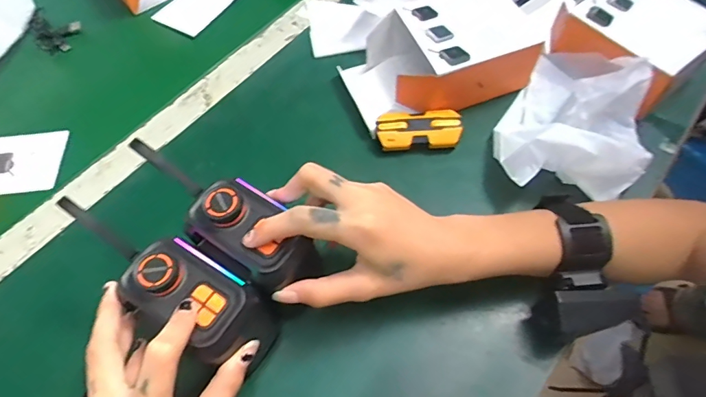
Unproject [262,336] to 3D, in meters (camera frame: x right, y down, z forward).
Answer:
(-0.069, 0.106, 0.340)

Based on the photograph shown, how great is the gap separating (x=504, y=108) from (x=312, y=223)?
10.72 inches

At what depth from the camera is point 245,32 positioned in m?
0.686

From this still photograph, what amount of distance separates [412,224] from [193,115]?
28.5 cm

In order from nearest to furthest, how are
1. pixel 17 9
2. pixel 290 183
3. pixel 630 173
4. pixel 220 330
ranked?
pixel 220 330 < pixel 290 183 < pixel 630 173 < pixel 17 9

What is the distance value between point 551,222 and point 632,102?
6.62 inches

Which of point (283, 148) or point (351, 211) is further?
point (283, 148)

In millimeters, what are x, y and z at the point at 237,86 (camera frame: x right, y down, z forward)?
(-125, -121, 482)

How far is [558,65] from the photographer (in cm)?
45.0

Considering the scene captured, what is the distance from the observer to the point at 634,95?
15.35 inches

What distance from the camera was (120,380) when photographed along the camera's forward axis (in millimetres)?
241

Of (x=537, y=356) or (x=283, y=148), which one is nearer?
(x=537, y=356)

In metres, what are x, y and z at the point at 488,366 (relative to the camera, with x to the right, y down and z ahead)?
(0.103, 0.128, 0.337)

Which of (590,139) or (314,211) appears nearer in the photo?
(314,211)

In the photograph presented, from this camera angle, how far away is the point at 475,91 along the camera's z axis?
434 millimetres

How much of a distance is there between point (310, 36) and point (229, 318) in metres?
0.360

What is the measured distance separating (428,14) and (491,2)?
0.256 feet

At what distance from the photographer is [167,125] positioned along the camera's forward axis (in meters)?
0.454

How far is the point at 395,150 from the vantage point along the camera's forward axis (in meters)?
0.421

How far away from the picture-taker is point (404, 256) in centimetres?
28.1

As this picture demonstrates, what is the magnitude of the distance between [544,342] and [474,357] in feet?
0.186

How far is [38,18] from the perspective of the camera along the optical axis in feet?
1.771

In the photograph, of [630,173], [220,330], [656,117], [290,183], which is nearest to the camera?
[220,330]
